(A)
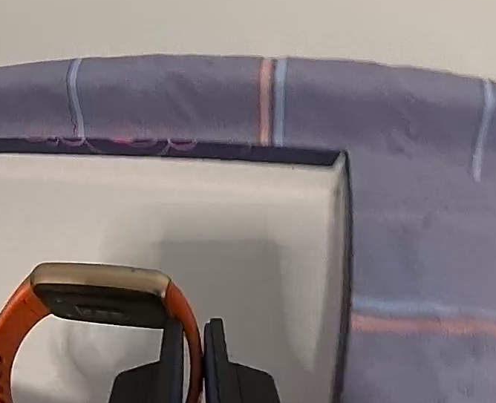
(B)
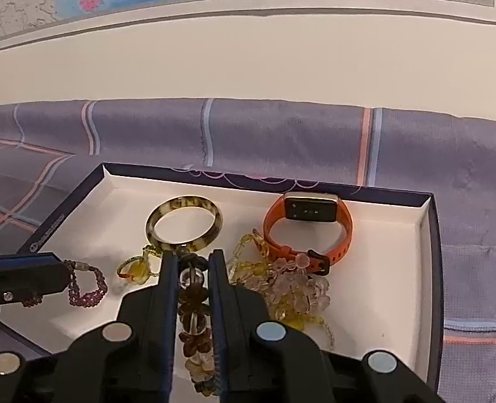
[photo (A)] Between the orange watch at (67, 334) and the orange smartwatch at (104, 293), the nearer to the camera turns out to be the orange smartwatch.
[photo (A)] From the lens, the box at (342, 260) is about 21.4 cm away.
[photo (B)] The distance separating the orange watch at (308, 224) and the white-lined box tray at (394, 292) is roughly 8.8 cm.
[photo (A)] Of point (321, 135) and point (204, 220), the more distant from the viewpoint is point (321, 135).
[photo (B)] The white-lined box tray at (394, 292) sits 22.7 cm from the camera.
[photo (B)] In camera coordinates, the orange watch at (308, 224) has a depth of 28.2 cm.
